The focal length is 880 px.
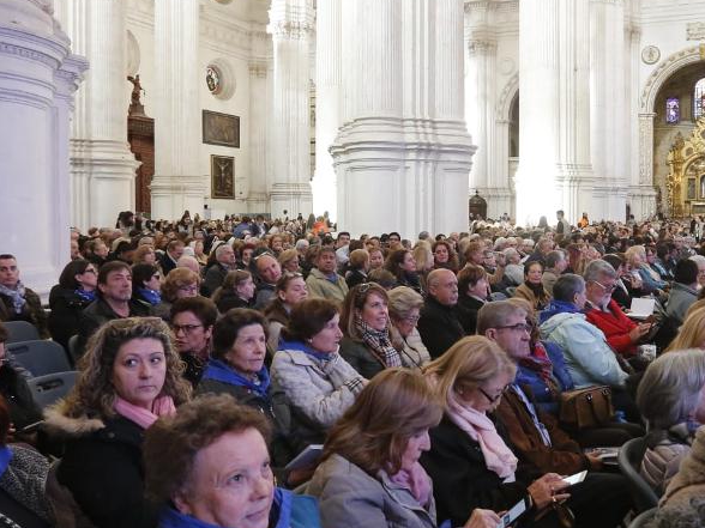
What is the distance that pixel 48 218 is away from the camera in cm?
805

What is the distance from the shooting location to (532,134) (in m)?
21.6

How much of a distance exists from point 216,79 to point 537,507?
120 feet

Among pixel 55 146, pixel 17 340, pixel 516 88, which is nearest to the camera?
pixel 17 340

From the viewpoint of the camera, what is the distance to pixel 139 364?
2.99m

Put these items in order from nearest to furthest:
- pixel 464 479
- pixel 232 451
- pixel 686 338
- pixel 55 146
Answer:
pixel 232 451, pixel 464 479, pixel 686 338, pixel 55 146

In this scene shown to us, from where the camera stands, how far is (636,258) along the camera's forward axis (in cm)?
1036

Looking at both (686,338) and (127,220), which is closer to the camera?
(686,338)

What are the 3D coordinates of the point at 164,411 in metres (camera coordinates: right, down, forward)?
(-0.63, 0.51, 3.10)

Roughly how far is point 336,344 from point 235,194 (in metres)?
33.7

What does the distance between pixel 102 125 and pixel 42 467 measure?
14369 millimetres

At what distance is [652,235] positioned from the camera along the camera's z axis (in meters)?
18.5

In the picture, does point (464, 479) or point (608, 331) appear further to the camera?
point (608, 331)

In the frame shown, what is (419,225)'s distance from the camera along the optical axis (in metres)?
13.9

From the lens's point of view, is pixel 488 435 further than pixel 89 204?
No

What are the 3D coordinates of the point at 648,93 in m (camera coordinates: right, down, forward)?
(13.42, -7.74, 39.02)

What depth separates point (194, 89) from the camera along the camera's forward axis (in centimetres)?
2708

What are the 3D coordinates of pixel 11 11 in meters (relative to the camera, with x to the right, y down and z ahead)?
(-2.64, -1.98, 7.37)

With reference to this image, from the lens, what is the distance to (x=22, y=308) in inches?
264

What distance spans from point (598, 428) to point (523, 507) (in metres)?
2.07

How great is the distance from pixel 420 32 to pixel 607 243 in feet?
15.7

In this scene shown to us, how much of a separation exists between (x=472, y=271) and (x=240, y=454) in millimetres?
4937

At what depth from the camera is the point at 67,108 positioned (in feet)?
29.8
